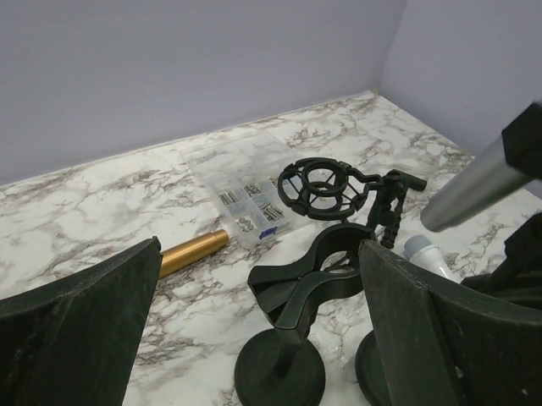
Would pulling the silver cylinder at (486, 181) toward the gold microphone mean dragging it to the right in the image?
Answer: no
To bring the gold microphone to the middle of the view, should the viewport pan right or left?
Answer: left
If this photo were printed across a two-page spread, which page would the silver cylinder at (486, 181) be on, left or right?
Answer: right
If the gold microphone were picked up and set down right beside the silver cylinder at (486, 181), would it have moved mostly toward the camera or away from the camera?
Answer: toward the camera
